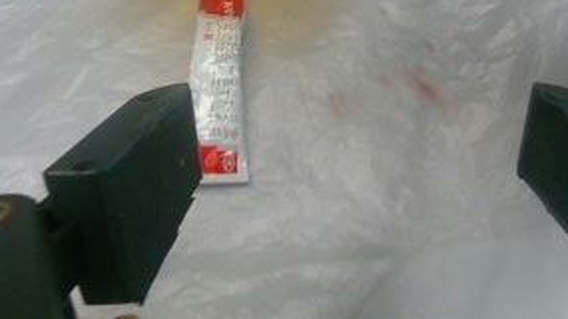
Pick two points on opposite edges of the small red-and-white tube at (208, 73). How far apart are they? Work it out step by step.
Real span: about 2.2 cm
Opposite edges: (189, 74), (239, 73)
Span in pixels = sqrt((239 - 189)^2 + (74 - 73)^2) = 50 px
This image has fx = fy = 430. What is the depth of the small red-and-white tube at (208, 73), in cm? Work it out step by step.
Distance = focal length * real span / span in pixels = 430 * 2.2 / 50 = 18.9 cm
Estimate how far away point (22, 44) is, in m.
0.212
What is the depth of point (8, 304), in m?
0.052
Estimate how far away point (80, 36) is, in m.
0.219
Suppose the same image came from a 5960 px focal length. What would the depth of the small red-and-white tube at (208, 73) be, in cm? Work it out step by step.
Distance = focal length * real span / span in pixels = 5960 * 2.2 / 50 = 262.2 cm
